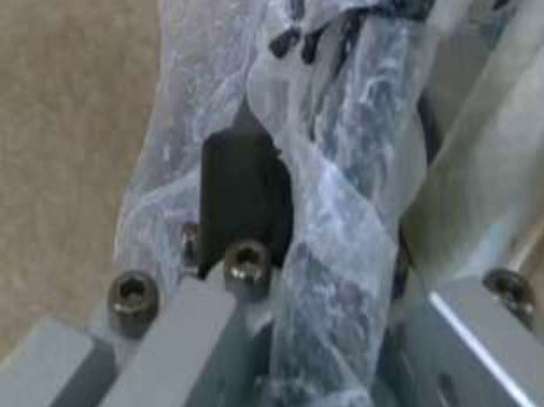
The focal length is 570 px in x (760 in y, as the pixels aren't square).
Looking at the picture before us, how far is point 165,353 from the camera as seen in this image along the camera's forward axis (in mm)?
83

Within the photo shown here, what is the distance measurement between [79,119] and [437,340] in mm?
307

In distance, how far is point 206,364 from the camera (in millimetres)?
83

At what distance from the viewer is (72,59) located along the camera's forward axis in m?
0.364

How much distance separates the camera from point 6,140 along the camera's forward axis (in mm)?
348

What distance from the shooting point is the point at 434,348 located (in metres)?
0.097

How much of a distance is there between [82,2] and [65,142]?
0.076m

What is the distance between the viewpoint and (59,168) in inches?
13.78

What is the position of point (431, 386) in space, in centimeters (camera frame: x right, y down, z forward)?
(2.6, 2.2, 9.9)

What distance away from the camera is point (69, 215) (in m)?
0.346

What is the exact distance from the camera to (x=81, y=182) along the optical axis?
1.153 ft

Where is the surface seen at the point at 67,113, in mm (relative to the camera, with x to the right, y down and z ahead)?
(-131, -43, 357)

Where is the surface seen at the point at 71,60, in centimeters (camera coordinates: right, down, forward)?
(-13.2, -7.1, 36.4)

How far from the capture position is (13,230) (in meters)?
0.339
